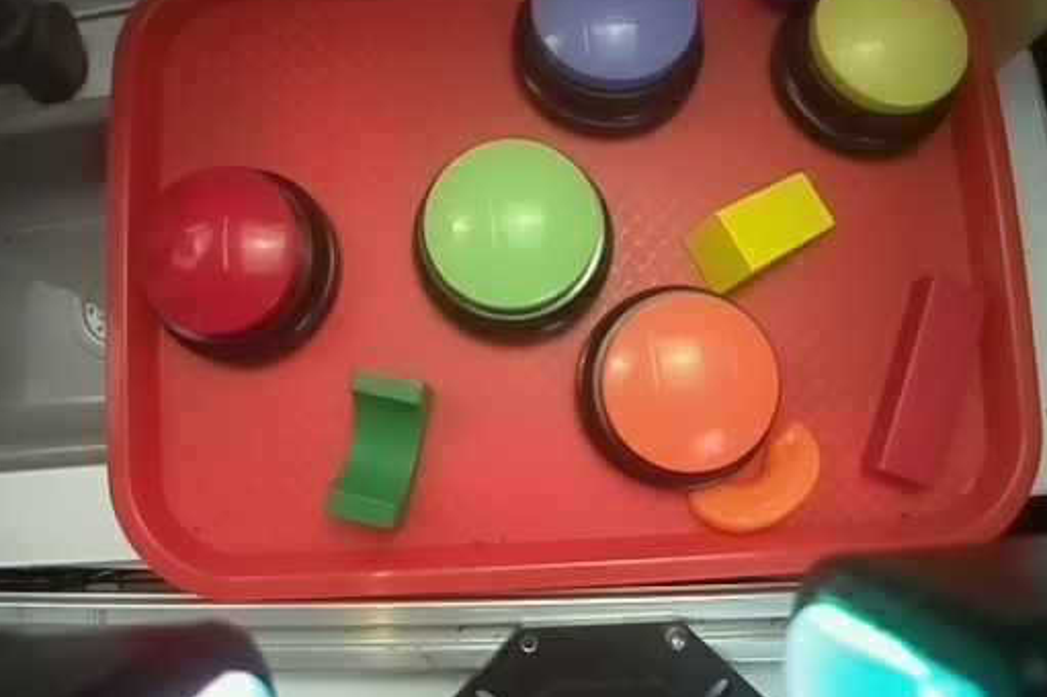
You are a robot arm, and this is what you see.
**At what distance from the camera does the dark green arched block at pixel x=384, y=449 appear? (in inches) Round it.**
About 11 in

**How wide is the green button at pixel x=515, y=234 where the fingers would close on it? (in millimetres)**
About 77 mm

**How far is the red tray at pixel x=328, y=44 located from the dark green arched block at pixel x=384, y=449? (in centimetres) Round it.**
About 19 cm

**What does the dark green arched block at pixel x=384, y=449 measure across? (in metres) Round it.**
About 0.03 m

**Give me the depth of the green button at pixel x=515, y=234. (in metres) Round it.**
About 0.27 m

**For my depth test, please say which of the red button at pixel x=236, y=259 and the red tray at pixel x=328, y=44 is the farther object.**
The red tray

